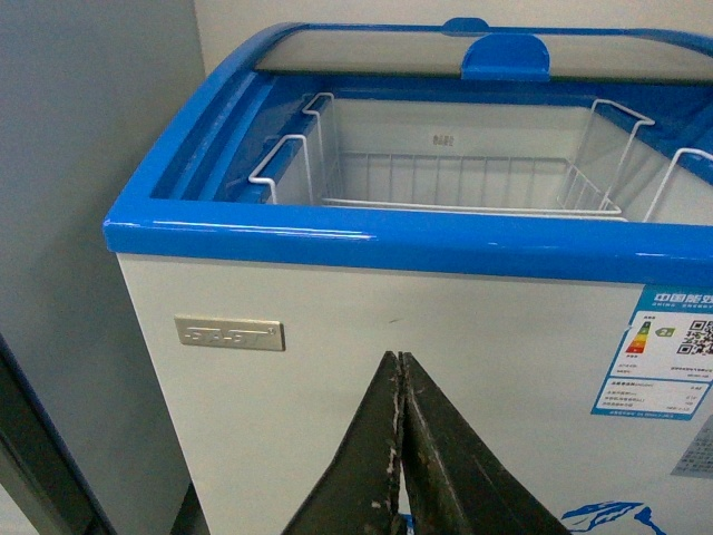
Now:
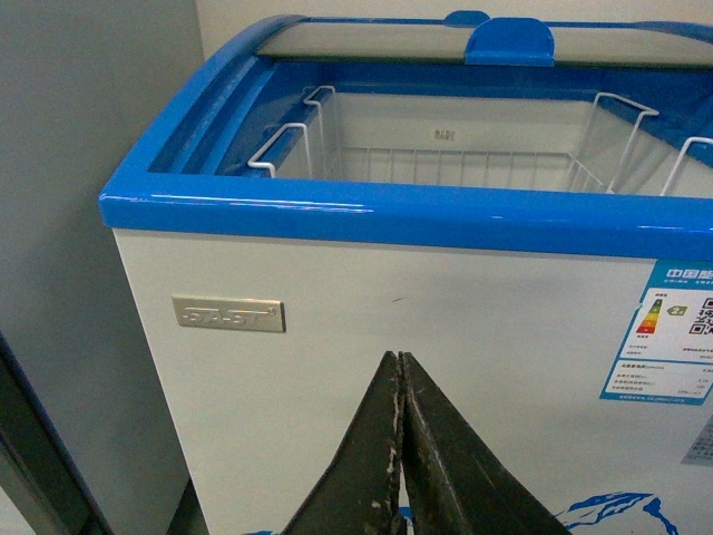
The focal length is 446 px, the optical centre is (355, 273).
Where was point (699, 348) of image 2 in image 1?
[686, 367]
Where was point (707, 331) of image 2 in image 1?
[695, 351]
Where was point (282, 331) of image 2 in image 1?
[282, 350]
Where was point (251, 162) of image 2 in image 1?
[251, 177]
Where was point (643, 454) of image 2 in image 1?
[633, 465]
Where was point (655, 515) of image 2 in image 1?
[646, 523]
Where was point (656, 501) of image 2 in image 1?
[647, 509]
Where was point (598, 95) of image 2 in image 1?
[596, 101]
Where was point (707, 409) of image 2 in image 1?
[695, 424]
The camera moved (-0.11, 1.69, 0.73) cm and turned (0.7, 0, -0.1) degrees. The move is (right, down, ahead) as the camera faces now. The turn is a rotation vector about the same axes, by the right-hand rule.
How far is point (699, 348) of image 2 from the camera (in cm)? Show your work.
Match in image 1: (686, 367)
Lens distortion: small
With the camera's turn undone = (686, 367) rotated by (-0.7, 0, 0.1) degrees = (687, 373)
Parallax in y = 373 - 348 = 25 px
Pixels from centre = 373 - 273 = 100 px
Depth = (focal length * move down - pixels from centre * move ahead) / parallax = (446 * 1.69 - 100 * 0.73) / 25 = (753.74 - 73) / 25 = 680.74 / 25 = 27.2 cm
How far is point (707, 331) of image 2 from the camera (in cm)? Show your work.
Match in image 1: (695, 351)
Lens distortion: small
With the camera's turn undone = (695, 351) rotated by (-0.7, 0, 0.1) degrees = (696, 357)
Parallax in y = 357 - 331 = 26 px
Pixels from centre = 357 - 273 = 84 px
Depth = (focal length * move down - pixels from centre * move ahead) / parallax = (446 * 1.69 - 84 * 0.73) / 26 = (753.74 - 61.32) / 26 = 692.42 / 26 = 26.6 cm
